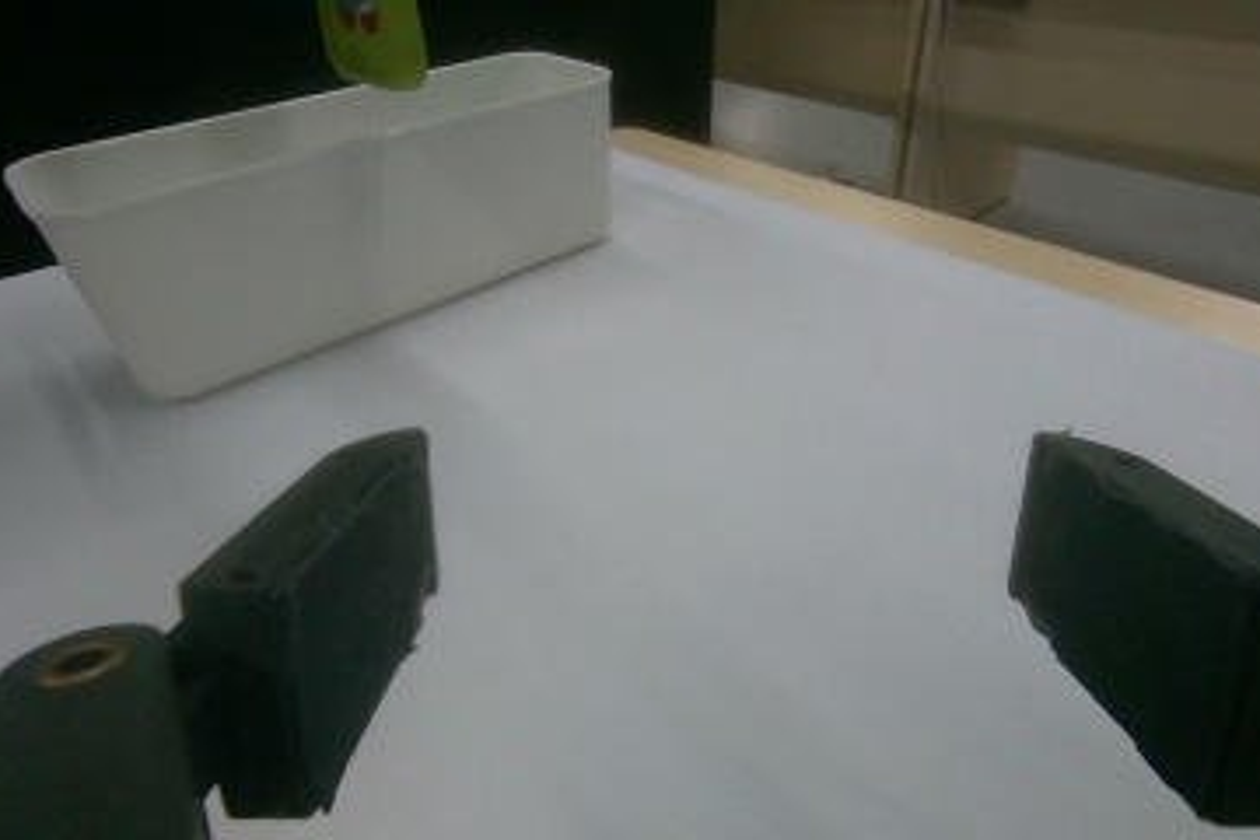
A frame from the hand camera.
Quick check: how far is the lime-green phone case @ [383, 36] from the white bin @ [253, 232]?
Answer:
~10.1 cm
